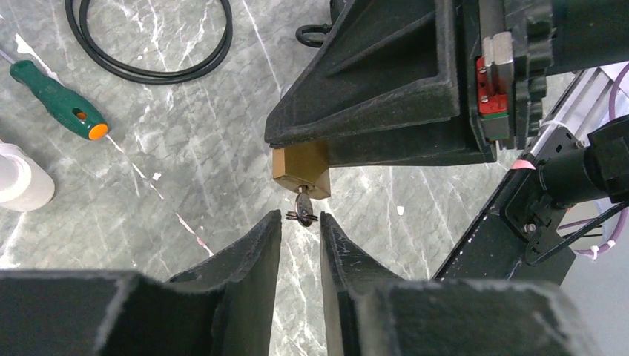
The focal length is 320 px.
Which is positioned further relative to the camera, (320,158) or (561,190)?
(561,190)

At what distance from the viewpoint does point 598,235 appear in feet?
1.378

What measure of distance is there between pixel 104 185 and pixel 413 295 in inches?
11.77

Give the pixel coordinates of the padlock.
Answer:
(300, 170)

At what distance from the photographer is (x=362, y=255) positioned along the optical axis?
0.093 metres

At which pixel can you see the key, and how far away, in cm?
(303, 211), 14.1 cm

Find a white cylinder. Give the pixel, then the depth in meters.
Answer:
(18, 178), 0.206 meters

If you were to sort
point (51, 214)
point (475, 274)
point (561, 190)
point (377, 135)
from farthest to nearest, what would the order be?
point (561, 190)
point (475, 274)
point (51, 214)
point (377, 135)

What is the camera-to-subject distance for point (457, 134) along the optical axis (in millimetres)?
137

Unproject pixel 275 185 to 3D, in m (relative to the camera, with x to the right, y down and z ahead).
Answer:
(-0.037, 0.005, 0.312)

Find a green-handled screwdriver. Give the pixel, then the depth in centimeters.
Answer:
(58,99), 25.1 centimeters

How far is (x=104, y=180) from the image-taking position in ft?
0.879

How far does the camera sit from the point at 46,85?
0.832 feet

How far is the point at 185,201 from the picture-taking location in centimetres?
28.3

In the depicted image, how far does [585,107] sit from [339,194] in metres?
0.462

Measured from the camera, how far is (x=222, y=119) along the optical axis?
1.034 feet

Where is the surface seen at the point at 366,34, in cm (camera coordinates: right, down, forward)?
(2.0, -5.3, 11.7)

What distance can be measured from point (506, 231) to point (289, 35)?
1.131ft

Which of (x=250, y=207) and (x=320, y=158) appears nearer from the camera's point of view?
(x=320, y=158)

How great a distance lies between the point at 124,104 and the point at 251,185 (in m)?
0.137

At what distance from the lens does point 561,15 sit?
0.314 ft
